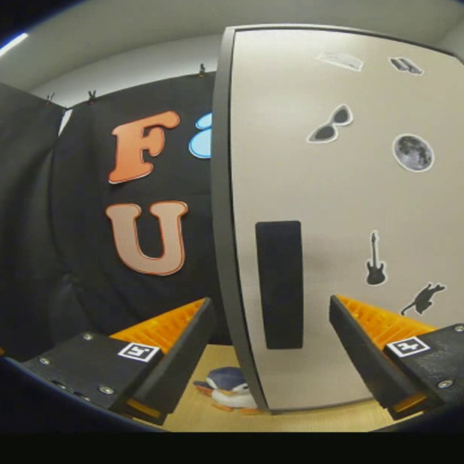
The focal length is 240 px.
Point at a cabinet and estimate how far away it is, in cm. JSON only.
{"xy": [377, 181], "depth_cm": 20.5}
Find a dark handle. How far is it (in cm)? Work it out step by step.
Pixel: (279, 284)
Edge pixels: (259, 286), (303, 283)
Span in pixels = √((303 − 259)² + (286 − 283)²) = 44 px
True span ≈ 3.8 cm
Depth = focal length × true span / span in pixels = 240 × 3.8 / 44 = 20.7 cm
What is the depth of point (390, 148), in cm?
20.8
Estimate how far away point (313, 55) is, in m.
0.228
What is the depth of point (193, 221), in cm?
78.6
